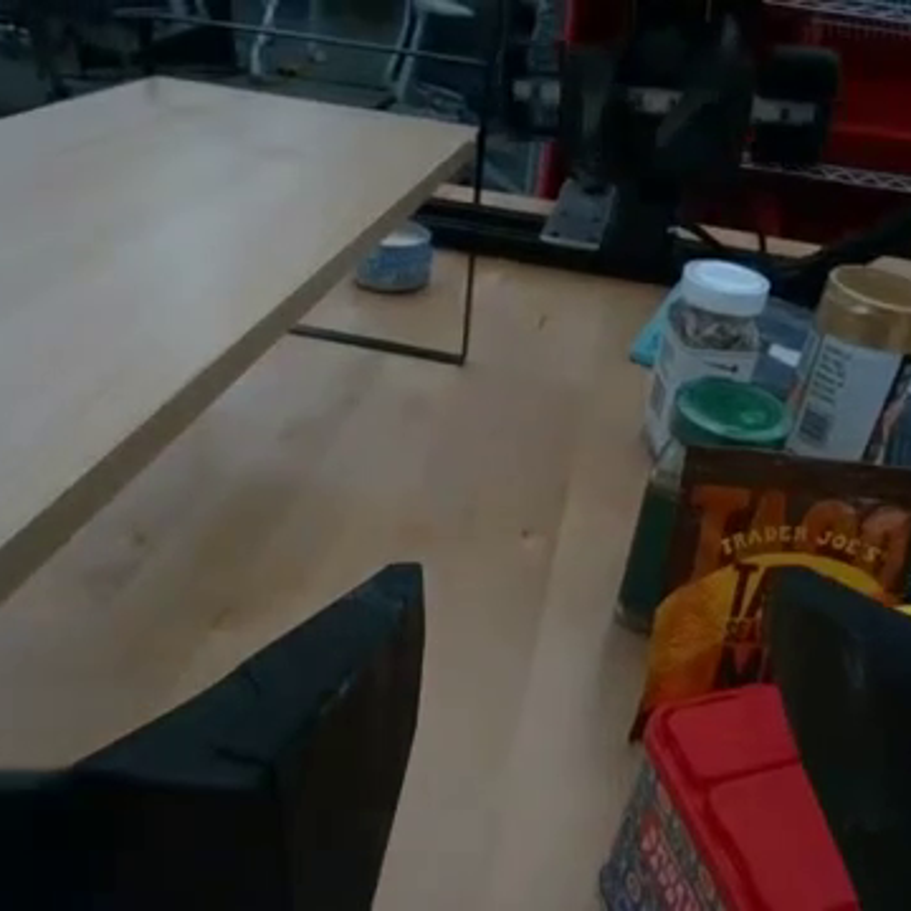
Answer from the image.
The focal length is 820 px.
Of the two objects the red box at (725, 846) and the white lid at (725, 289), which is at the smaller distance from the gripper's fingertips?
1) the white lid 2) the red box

2

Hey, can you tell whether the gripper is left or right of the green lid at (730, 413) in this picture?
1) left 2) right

1

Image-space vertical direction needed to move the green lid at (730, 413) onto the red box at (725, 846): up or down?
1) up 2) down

2

